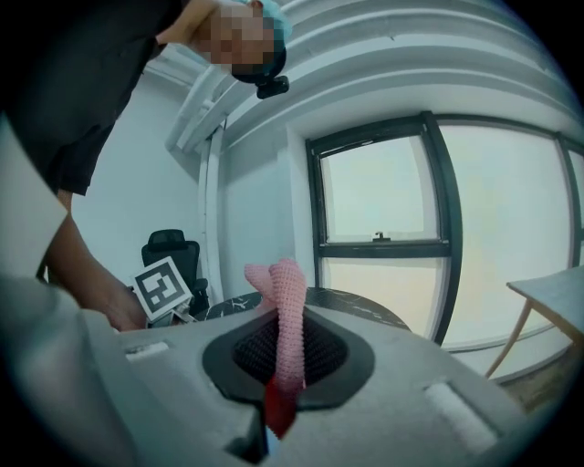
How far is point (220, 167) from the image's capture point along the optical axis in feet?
3.88

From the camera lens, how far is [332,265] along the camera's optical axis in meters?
1.03

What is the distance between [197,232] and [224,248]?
1.154ft

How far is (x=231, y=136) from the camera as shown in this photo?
110.9 cm

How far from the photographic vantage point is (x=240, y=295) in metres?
1.12

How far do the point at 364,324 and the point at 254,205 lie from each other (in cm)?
102.3

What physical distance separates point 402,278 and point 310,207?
2.686ft

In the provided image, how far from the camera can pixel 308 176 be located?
1.00 m

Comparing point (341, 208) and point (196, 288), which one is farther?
point (341, 208)

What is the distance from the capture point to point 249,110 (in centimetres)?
84.7

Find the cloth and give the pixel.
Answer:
(285, 310)

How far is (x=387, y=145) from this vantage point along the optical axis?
2.459 feet

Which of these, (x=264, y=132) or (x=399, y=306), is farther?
(x=264, y=132)

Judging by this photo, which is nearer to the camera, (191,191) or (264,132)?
(264,132)

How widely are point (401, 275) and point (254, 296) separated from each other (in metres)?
0.94

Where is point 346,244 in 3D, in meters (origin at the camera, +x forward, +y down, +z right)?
(0.931, 0.081, 0.381)

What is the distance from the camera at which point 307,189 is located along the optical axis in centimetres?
96.5

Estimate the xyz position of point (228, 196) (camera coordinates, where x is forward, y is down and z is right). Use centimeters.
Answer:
(118.7, -34.4, -59.2)
